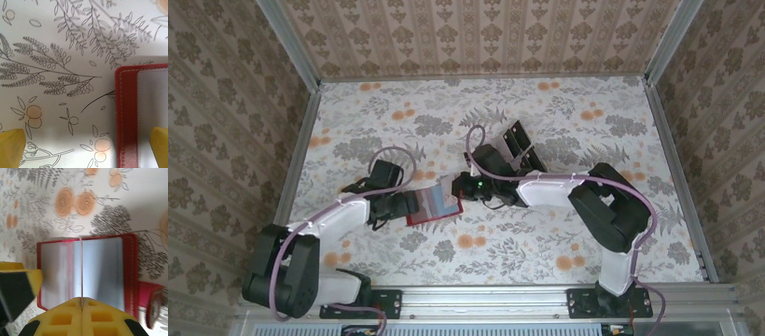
Of the two, the spot at pixel (89, 242) and the spot at pixel (11, 232), which one is farther back?
The spot at pixel (11, 232)

What's the camera's distance to the spot at pixel (146, 243)?
114 millimetres

Determine whether the spot at pixel (51, 247) or the spot at pixel (78, 213) is closer to the camera.
The spot at pixel (78, 213)

